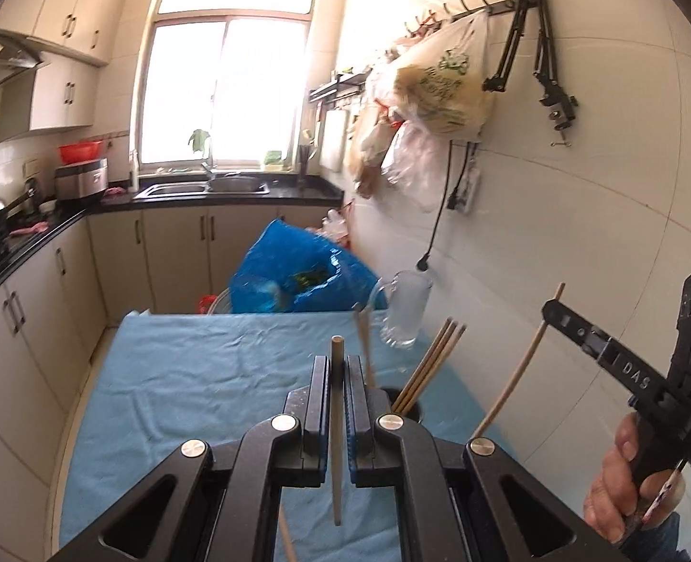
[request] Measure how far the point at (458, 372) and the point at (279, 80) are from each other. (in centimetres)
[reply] 201 centimeters
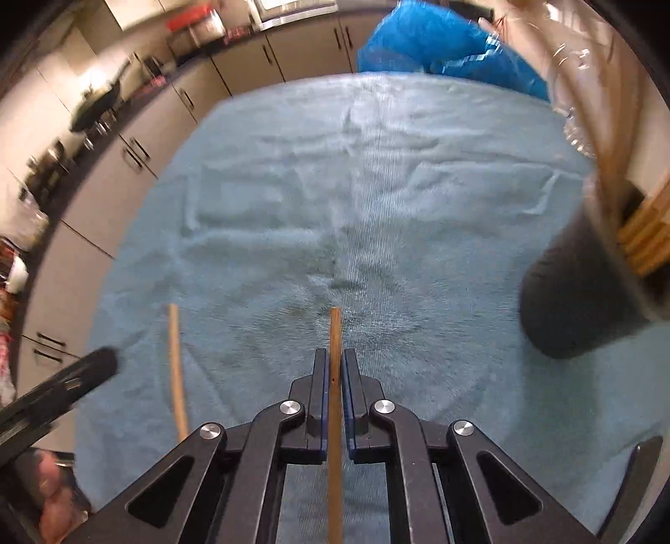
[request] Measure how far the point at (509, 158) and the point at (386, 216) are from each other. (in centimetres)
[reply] 16 centimeters
